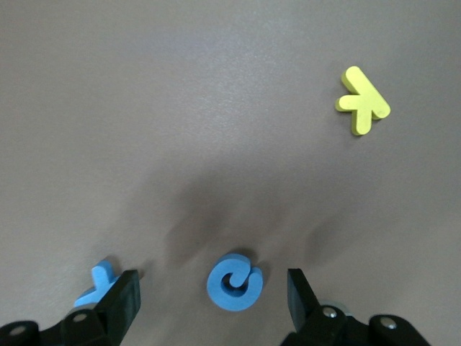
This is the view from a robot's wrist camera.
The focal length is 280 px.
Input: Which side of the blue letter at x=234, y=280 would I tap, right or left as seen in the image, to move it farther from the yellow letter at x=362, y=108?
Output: right
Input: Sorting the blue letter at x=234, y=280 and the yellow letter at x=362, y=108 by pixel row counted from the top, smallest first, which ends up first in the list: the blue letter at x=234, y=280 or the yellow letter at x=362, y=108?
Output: the yellow letter
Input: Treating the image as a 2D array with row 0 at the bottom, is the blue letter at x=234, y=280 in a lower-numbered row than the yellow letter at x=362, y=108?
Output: yes
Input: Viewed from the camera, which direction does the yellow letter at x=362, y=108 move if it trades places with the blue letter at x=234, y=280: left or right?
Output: left
